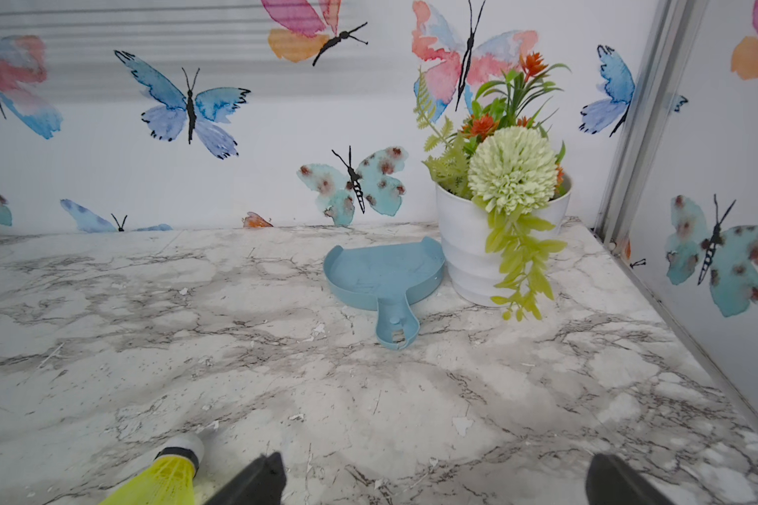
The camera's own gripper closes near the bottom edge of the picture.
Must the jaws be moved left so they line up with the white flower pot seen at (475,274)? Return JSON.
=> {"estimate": false}
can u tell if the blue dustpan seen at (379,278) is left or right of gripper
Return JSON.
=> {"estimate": "left"}
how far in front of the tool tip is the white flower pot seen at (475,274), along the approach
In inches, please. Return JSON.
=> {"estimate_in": 9.0}
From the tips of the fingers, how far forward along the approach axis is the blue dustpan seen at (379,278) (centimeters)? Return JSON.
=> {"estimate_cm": 27.9}
